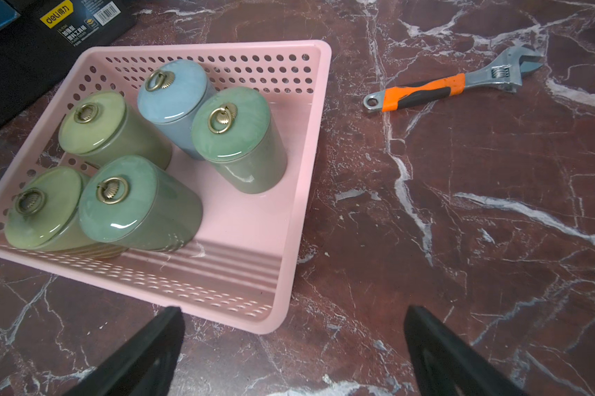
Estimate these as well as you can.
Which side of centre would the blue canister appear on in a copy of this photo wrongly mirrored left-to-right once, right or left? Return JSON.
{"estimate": "right"}
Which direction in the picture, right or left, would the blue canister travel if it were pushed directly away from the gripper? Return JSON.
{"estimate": "left"}
